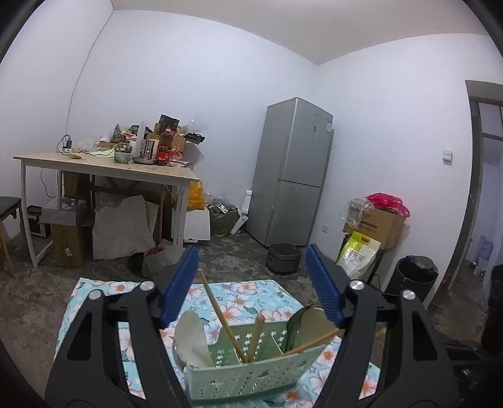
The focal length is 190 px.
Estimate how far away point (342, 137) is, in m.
2.042
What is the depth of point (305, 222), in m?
2.203
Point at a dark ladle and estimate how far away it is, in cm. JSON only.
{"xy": [303, 323], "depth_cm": 22.0}
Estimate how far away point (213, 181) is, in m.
2.255
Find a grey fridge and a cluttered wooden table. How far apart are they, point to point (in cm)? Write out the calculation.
Grey fridge: pixel (292, 175), depth ≈ 196.1 cm
Cluttered wooden table: pixel (103, 166), depth ≈ 71.6 cm
Offset in the image plane ≈ 113.2 cm
Depth offset = 196.1 - 71.6 = 124.5 cm
Straight-line distance = sqrt(offset in the image plane^2 + depth offset^2) = sqrt(113.2^2 + 124.5^2) = 168.3 cm
